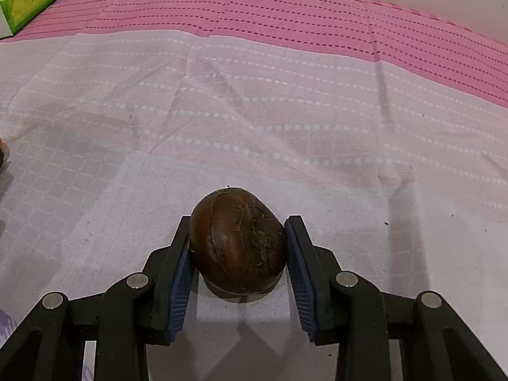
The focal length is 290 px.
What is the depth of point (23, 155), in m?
0.155
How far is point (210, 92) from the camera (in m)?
0.185
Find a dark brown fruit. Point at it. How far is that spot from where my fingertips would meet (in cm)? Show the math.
Where the fingertips would meet: pixel (243, 231), depth ≈ 12.9 cm
Dark brown fruit: pixel (238, 245), depth ≈ 9.4 cm
Ahead = object depth − fingertip depth = 9.4 − 12.9 = -3.5 cm
Right of the fingertips ≈ -0.2 cm
Down from the fingertips ≈ -0.5 cm
Straight-line distance = √(ahead² + right² + down²) = √((-3.5)² + (-0.2)² + (-0.5)²) = 3.5 cm
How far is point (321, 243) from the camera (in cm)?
12.1
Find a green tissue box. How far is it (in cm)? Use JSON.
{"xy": [10, 8], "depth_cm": 27.1}
